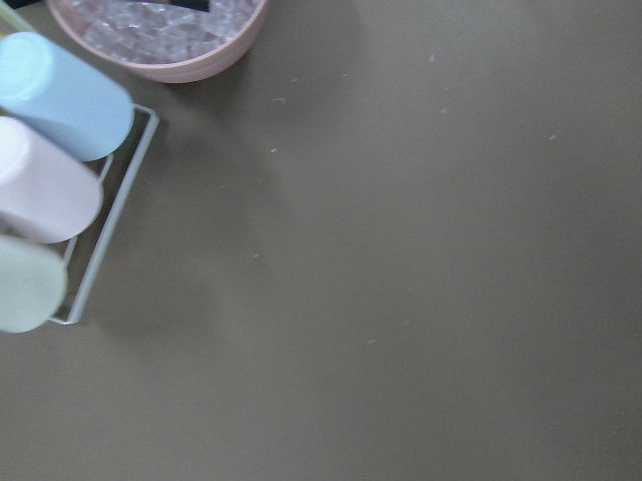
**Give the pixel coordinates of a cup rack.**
(100, 230)

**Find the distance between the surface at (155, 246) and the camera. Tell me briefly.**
45.5 centimetres.

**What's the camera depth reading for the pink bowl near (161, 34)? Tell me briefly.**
I'd say 42.5 centimetres.

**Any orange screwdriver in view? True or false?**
false

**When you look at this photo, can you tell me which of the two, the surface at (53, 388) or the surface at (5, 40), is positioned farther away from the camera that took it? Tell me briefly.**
That would be the surface at (53, 388).

